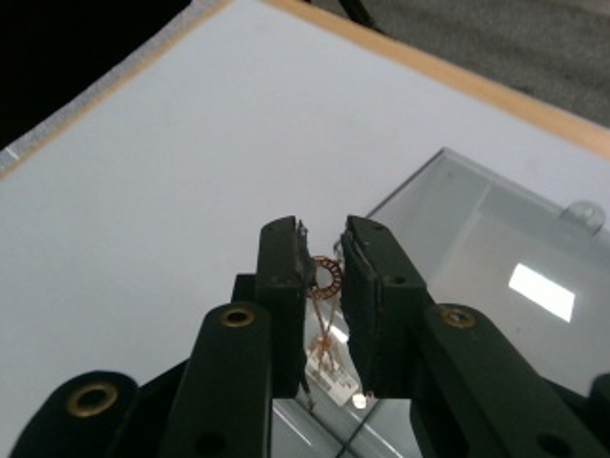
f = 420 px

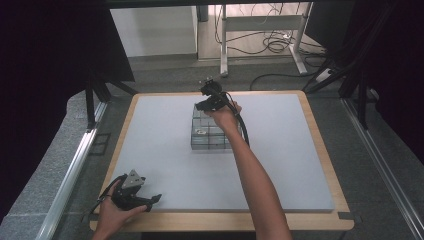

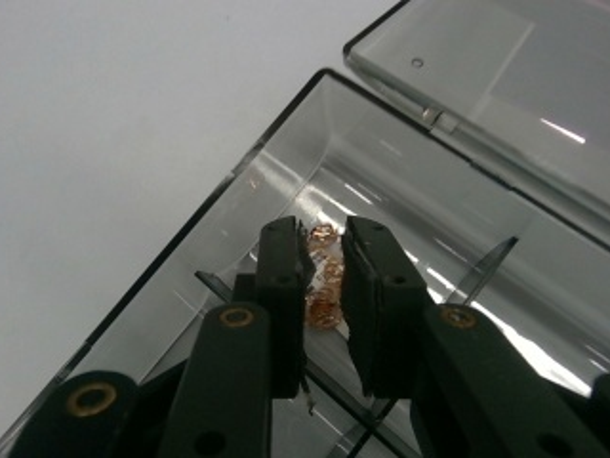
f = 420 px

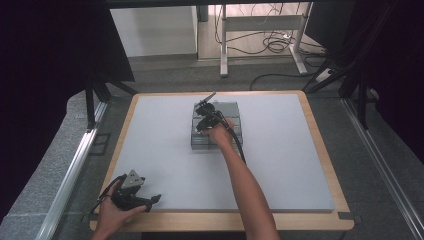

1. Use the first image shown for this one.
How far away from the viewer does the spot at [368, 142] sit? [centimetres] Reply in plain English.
30.0cm from the camera.
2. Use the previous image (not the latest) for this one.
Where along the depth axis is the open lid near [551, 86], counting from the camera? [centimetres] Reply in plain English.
Roughly 14.4cm from the viewpoint.
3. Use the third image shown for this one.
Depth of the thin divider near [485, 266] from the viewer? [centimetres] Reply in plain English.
Maybe 12.4cm.
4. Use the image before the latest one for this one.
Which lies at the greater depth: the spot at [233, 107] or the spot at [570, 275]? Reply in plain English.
the spot at [233, 107]
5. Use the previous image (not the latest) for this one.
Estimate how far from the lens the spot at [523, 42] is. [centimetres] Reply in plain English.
14.9cm.
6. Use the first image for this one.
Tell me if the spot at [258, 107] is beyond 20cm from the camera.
yes
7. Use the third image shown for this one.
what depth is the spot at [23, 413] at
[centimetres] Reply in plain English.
About 13.4cm.
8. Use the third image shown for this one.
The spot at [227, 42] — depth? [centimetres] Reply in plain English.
Its depth is about 16.4cm.
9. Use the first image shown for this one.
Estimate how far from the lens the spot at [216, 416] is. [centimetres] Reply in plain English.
5.0cm or so.
